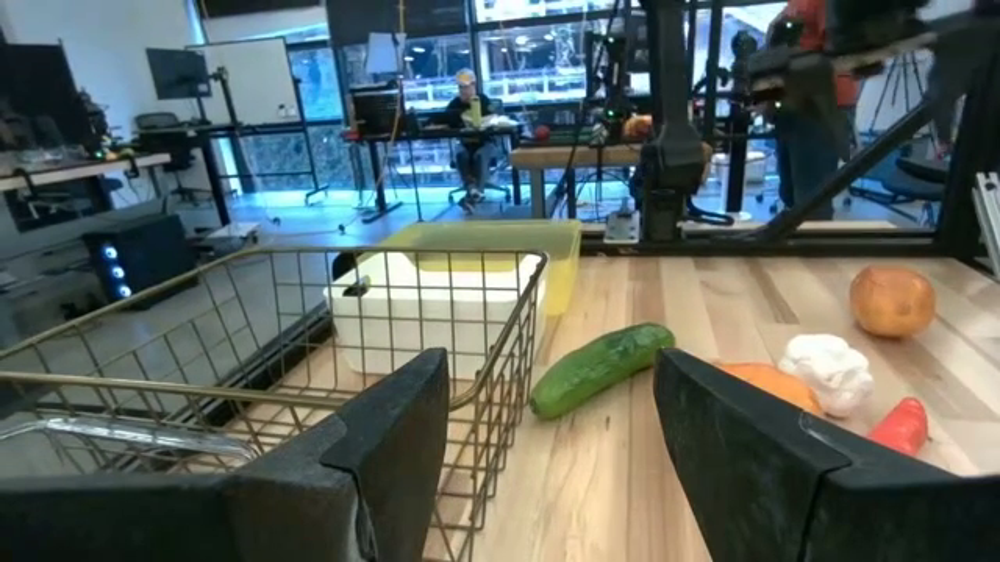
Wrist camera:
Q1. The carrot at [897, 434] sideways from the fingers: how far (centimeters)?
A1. 23.6 cm to the right

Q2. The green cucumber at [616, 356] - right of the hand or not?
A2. yes

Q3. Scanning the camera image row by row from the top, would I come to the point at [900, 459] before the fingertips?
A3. no

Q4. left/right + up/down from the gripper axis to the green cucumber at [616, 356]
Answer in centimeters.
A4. 8.1 cm to the right, 14.2 cm down

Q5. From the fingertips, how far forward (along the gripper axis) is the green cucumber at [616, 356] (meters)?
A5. about 0.275 m

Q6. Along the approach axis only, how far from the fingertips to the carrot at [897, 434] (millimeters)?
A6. about 168 mm

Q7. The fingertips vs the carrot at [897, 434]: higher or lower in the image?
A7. higher

